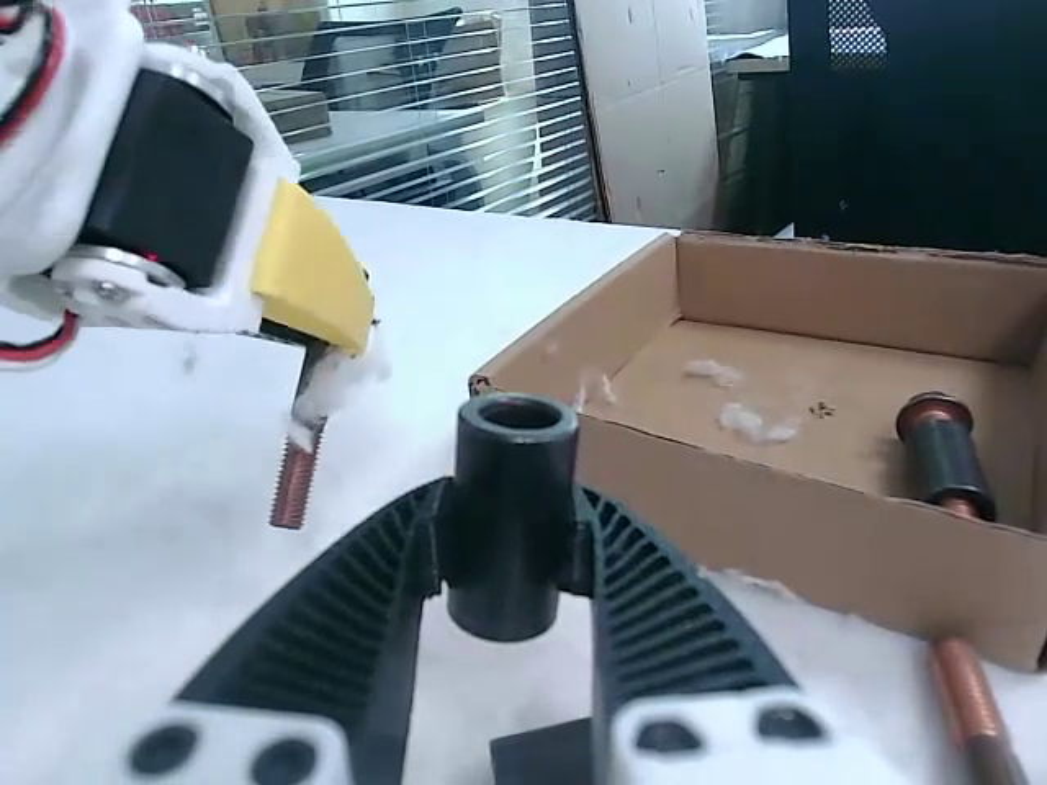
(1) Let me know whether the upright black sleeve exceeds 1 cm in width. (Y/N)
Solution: Y
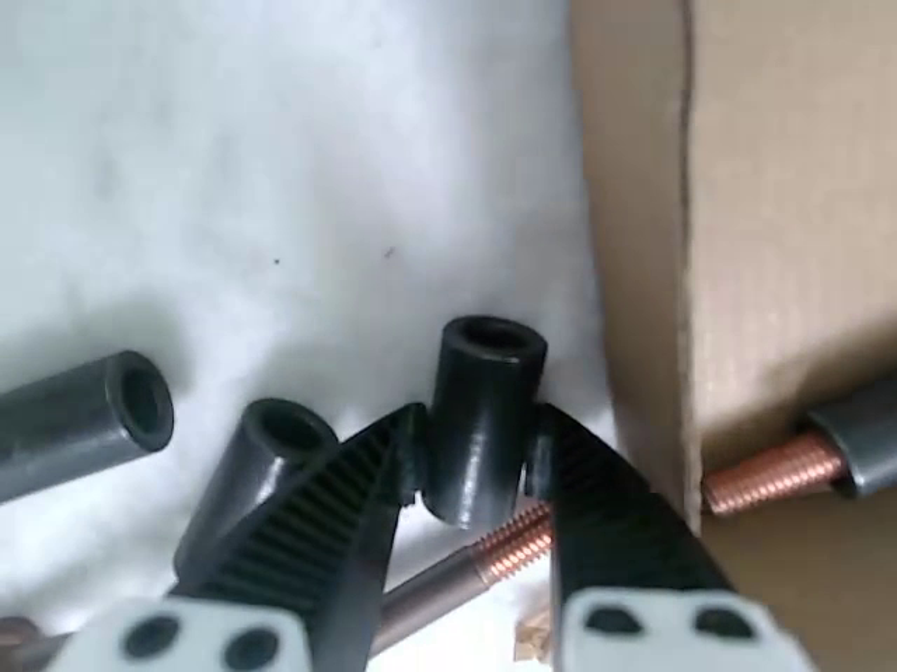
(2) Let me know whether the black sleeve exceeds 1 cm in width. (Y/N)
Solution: Y
